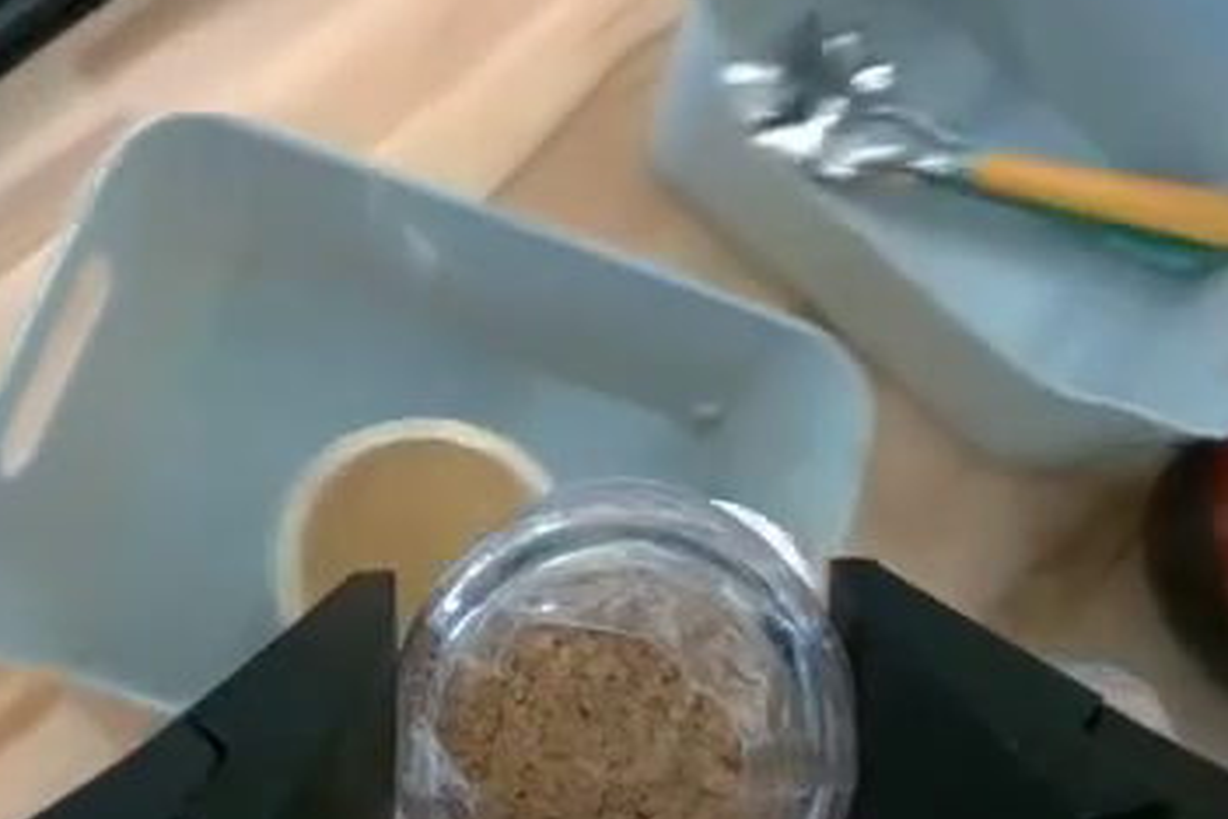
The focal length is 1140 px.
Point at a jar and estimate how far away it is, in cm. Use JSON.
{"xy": [631, 740], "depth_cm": 8.6}
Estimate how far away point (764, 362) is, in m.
0.298
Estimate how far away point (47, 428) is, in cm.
27.7
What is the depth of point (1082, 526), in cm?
36.2
